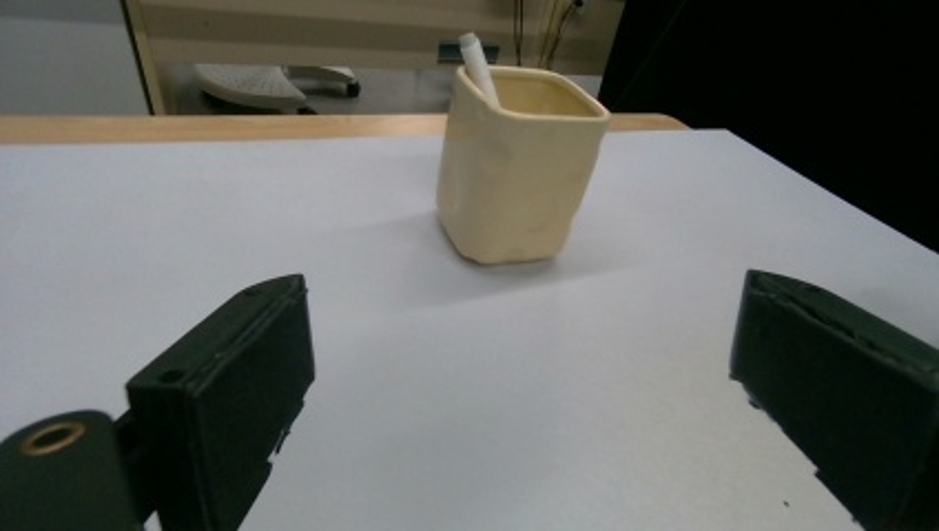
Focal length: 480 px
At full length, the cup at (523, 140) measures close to thirteen centimetres.
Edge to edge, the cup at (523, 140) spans nine centimetres.
